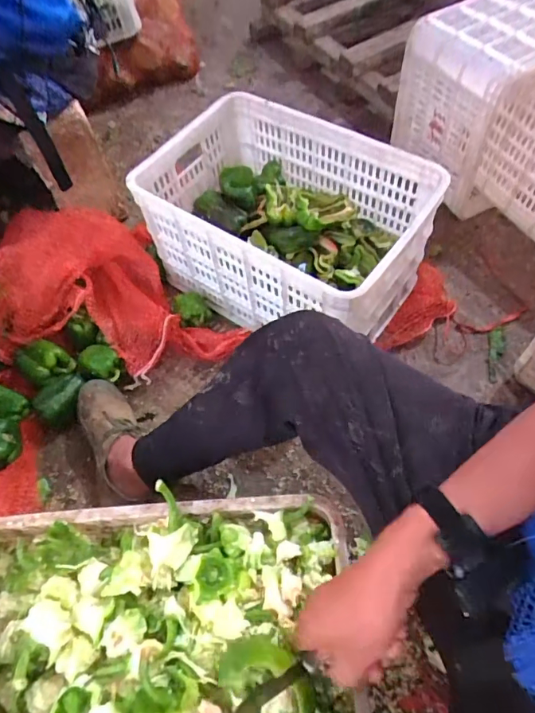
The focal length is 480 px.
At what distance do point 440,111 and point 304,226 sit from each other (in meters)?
0.381

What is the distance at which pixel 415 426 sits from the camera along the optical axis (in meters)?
0.534

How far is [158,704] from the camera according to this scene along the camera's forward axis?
478mm

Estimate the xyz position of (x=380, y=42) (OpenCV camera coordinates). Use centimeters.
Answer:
(28.6, -79.2, 120.3)

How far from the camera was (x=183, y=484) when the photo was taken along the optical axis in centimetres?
89.3

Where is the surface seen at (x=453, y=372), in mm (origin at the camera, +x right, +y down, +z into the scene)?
(375, 33, 961)

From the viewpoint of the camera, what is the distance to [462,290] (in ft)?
3.358

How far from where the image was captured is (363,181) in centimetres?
94.6

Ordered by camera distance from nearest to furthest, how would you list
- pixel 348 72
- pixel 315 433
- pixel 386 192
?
pixel 315 433
pixel 386 192
pixel 348 72

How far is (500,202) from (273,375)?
2.709 ft

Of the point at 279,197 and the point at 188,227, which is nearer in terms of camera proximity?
the point at 188,227

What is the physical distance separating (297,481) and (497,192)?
80.3 centimetres

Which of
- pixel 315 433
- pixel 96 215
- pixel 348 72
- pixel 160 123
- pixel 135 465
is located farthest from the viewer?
pixel 160 123

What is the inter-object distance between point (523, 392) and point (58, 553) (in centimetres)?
90.0

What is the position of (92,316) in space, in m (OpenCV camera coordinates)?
(-0.367, -0.084, 1.001)

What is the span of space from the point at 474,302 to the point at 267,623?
0.776 m

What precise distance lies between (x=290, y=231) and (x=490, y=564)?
0.764 metres

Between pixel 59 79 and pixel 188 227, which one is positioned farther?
pixel 59 79

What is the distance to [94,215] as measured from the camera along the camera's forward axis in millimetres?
1048

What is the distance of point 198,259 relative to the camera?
3.081 feet

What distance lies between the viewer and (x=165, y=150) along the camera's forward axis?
2.974ft

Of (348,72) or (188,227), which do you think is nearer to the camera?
(188,227)

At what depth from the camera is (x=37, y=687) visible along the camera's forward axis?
51.1cm
